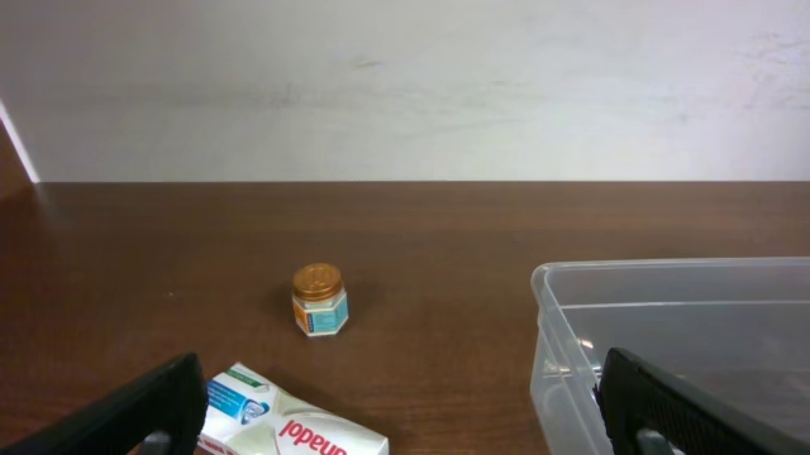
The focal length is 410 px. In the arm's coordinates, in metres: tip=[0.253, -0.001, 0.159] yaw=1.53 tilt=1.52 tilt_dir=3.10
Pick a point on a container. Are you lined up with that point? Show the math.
Container: at (710, 315)
Spot straight below the gripper: below the picture
Offset right in the picture ≈ 0.217 m
Offset up in the picture ≈ 0.157 m
Picture right, in the arm's axes = (cos(yaw), sin(yaw)) = (cos(1.53), sin(1.53)) = (0.041, 0.999)
Picture up, in the arm's axes = (-sin(yaw), cos(yaw)) = (-0.999, 0.041)
Move = offset right × picture right + offset up × picture up = 0.217 × (0.041, 0.999) + 0.157 × (-0.999, 0.041) = (-0.148, 0.223) m
New position = tip + move = (0.253, -0.001) + (-0.148, 0.223) = (0.105, 0.222) m
Distance to move = √((-0.148)² + 0.223²) = 0.268 m
Lined up (within 0.02 m)? 0.268 ≥ 0.02, so no
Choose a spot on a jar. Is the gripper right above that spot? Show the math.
Jar: at (319, 292)
Spot straight below the gripper: below the picture
Offset right in the picture ≈ -0.068 m
Offset up in the picture ≈ 0.191 m
Picture right, in the arm's axes = (cos(yaw), sin(yaw)) = (cos(1.53), sin(1.53)) = (0.041, 0.999)
Picture up, in the arm's axes = (-sin(yaw), cos(yaw)) = (-0.999, 0.041)
Move = offset right × picture right + offset up × picture up = -0.068 × (0.041, 0.999) + 0.191 × (-0.999, 0.041) = (-0.194, -0.060) m
New position = tip + move = (0.253, -0.001) + (-0.194, -0.060) = (0.059, -0.061) m
Distance to move = √((-0.194)² + (-0.060)²) = 0.203 m
Lined up (within 0.02 m)? 0.203 ≥ 0.02, so no
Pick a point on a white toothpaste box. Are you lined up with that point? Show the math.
White toothpaste box: at (262, 422)
Spot straight below the gripper: below the picture
Offset right in the picture ≈ -0.083 m
Offset up in the picture ≈ 0.086 m
Picture right, in the arm's axes = (cos(yaw), sin(yaw)) = (cos(1.53), sin(1.53)) = (0.041, 0.999)
Picture up, in the arm's axes = (-sin(yaw), cos(yaw)) = (-0.999, 0.041)
Move = offset right × picture right + offset up × picture up = -0.083 × (0.041, 0.999) + 0.086 × (-0.999, 0.041) = (-0.089, -0.079) m
New position = tip + move = (0.253, -0.001) + (-0.089, -0.079) = (0.164, -0.080) m
Distance to move = √((-0.089)² + (-0.079)²) = 0.119 m
Lined up (within 0.02 m)? 0.119 ≥ 0.02, so no
